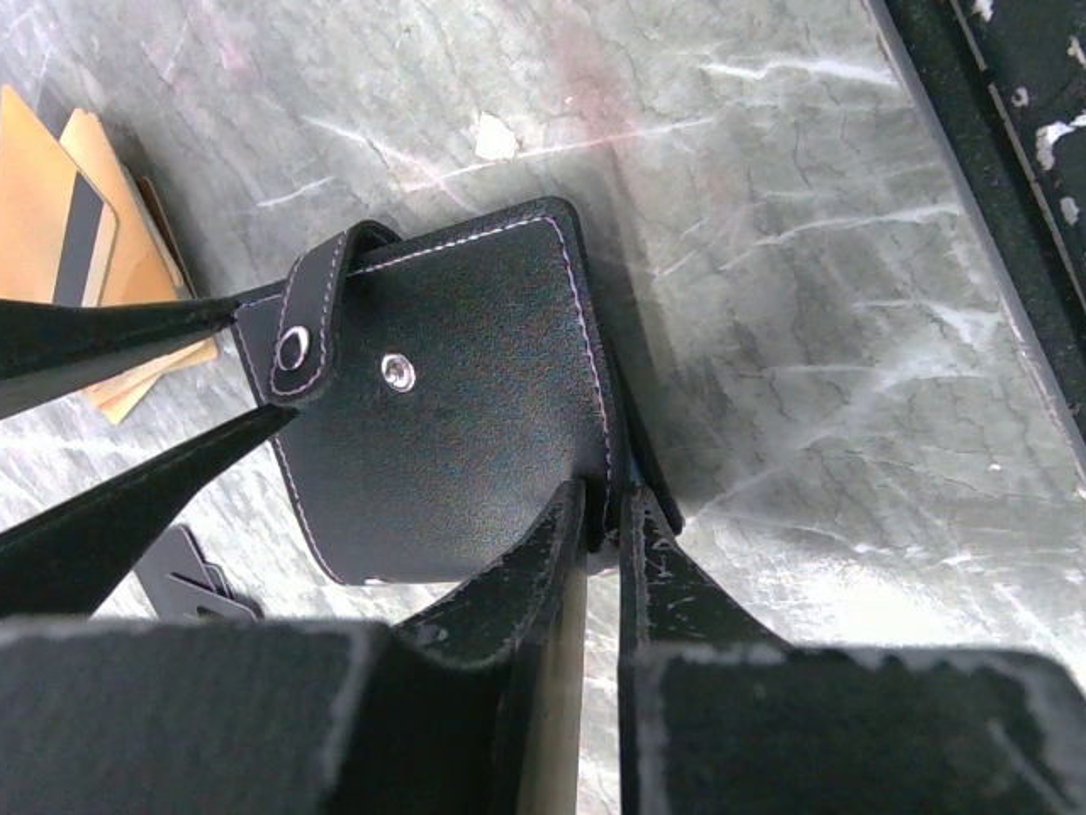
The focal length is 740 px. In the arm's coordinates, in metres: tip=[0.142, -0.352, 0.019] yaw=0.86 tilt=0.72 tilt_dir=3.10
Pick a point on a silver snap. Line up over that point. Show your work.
Silver snap: pixel (397, 372)
Where the gripper would land: (638, 479)
Offset right in the picture ≈ -0.050 m
Offset up in the picture ≈ 0.021 m
Picture right, in the arm's axes = (cos(yaw), sin(yaw)) = (cos(0.86), sin(0.86)) = (0.652, 0.758)
Picture up, in the arm's axes = (-sin(yaw), cos(yaw)) = (-0.758, 0.652)
Move = offset right × picture right + offset up × picture up = -0.050 × (0.652, 0.758) + 0.021 × (-0.758, 0.652) = (-0.049, -0.024) m
Goal = tip + move = (0.142, -0.352) + (-0.049, -0.024) = (0.093, -0.376) m
Length of the move = √((-0.049)² + (-0.024)²) = 0.055 m
Lined up before moving (within 0.02 m)? 0.055 ≥ 0.02, so no
